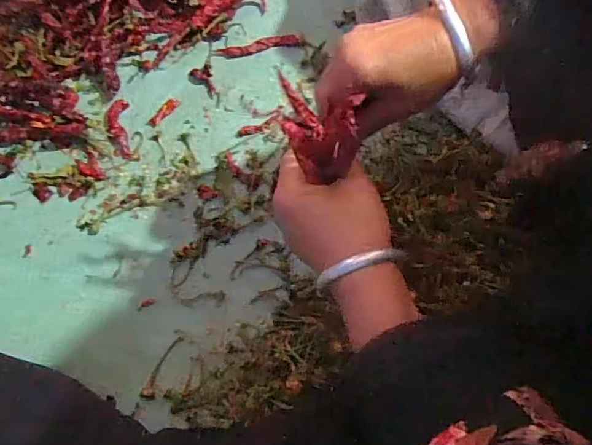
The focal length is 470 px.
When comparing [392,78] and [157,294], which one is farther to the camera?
[157,294]

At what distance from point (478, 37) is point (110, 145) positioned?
0.376 meters

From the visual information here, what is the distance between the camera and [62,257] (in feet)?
1.518

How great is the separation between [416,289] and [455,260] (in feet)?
0.125

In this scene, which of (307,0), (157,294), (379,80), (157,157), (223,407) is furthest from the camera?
(307,0)

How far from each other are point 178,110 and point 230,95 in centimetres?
5.9

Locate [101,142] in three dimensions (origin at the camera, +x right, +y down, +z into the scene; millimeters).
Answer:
(-207, -85, 502)

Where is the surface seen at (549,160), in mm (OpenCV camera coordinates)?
(201, -49, 372)

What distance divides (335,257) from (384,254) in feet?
0.094

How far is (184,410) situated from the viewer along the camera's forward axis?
0.402 m

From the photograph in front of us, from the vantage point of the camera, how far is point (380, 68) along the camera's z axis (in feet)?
0.936

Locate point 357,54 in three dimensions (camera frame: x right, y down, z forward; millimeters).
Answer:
(37, -103, 288)

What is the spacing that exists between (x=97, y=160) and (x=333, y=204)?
0.315m

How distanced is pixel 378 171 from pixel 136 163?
0.250m

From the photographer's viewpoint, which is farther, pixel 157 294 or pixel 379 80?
pixel 157 294

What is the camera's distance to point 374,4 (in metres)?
0.470

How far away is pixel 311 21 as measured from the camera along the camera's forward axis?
1.804 feet

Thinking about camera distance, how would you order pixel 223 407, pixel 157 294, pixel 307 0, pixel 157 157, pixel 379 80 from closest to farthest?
pixel 379 80, pixel 223 407, pixel 157 294, pixel 157 157, pixel 307 0

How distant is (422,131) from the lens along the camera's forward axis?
1.564ft

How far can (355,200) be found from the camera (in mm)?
289

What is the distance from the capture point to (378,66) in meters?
0.285

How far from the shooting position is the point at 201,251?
0.454m
